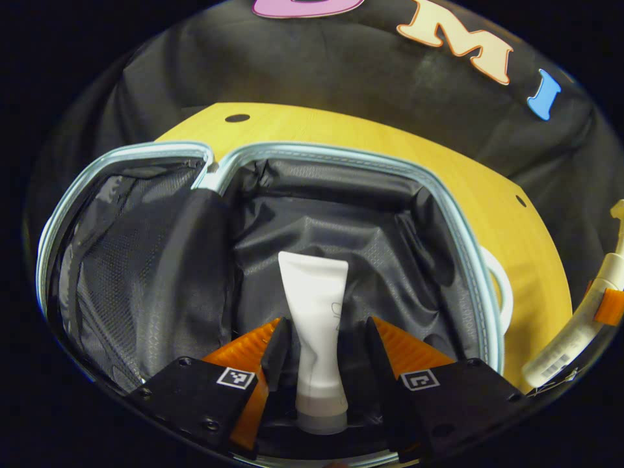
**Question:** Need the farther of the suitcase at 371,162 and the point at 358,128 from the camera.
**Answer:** The point at 358,128

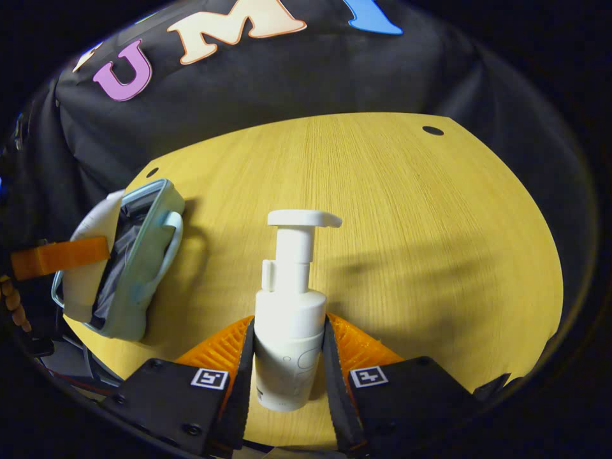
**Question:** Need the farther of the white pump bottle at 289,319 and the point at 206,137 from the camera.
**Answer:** The point at 206,137

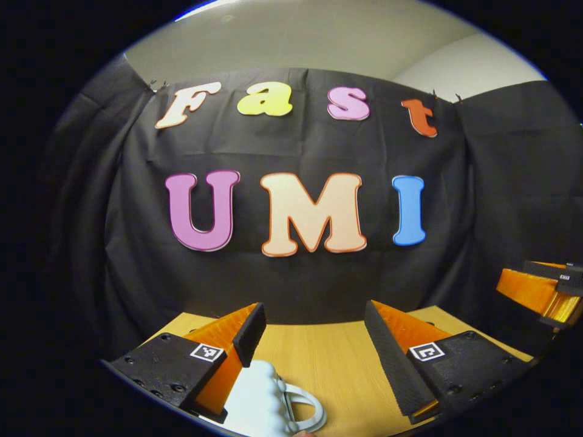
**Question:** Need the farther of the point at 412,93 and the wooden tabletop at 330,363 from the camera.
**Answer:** The point at 412,93

